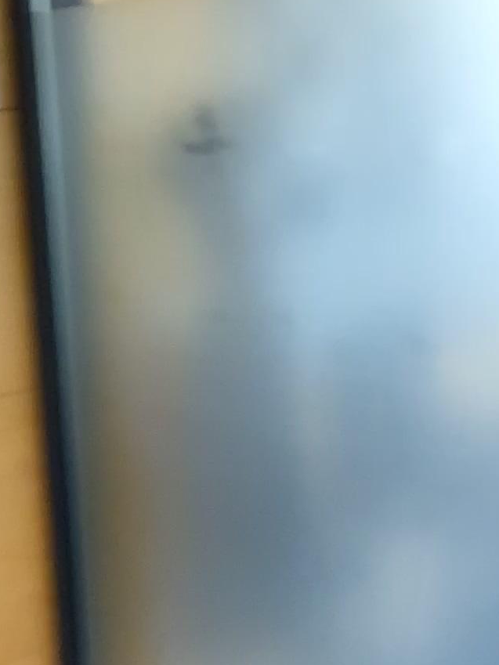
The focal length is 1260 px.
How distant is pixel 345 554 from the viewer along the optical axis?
6.01 ft

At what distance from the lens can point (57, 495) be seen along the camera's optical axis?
2.29 m

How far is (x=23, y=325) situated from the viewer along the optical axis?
221cm

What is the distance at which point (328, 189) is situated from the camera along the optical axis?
1737 millimetres

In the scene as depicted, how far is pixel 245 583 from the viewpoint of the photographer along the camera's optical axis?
6.62 ft

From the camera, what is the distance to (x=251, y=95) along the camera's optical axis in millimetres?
1814

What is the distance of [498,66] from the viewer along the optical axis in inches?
59.2

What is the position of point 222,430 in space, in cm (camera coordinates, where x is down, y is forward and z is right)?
(16, 200, -4)

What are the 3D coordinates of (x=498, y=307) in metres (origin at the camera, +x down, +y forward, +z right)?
(-0.03, 1.57, 0.30)

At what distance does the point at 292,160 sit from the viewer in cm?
178

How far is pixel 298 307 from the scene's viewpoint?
1.82 metres

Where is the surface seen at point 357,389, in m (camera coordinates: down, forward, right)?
(0.08, 1.76, 0.15)
